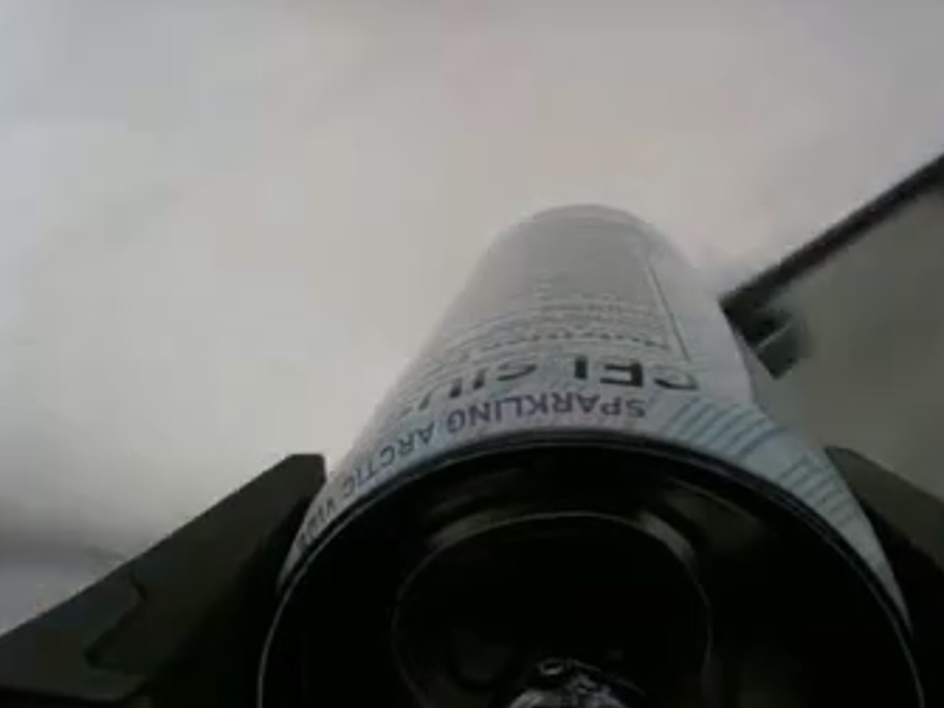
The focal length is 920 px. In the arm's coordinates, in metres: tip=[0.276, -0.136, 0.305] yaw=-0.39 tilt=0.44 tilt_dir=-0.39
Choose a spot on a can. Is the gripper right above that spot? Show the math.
Can: pixel (590, 495)
Spot straight below the gripper: (155, 151)
Offset right in the image ≈ -0.015 m, ignoring height (the point only appears right of the landing spot because of the viewpoint)
Offset up in the image ≈ 0.020 m, ignoring height (the point only appears below the landing spot because of the viewpoint)
Image right, in the arm's axes = (cos(yaw), sin(yaw)) = (cos(-0.39), sin(-0.39)) = (0.925, -0.380)
Image up, in the arm's axes = (-sin(yaw), cos(yaw)) = (0.380, 0.925)
Move = offset right × image right + offset up × image up = -0.015 × (0.925, -0.380) + 0.020 × (0.380, 0.925) = (-0.006, 0.024) m
New position = tip + move = (0.276, -0.136) + (-0.006, 0.024) = (0.270, -0.112) m
Distance to move = √((-0.006)² + 0.024²) = 0.025 m
Lined up (within 0.02 m)? 0.025 ≥ 0.02, so no
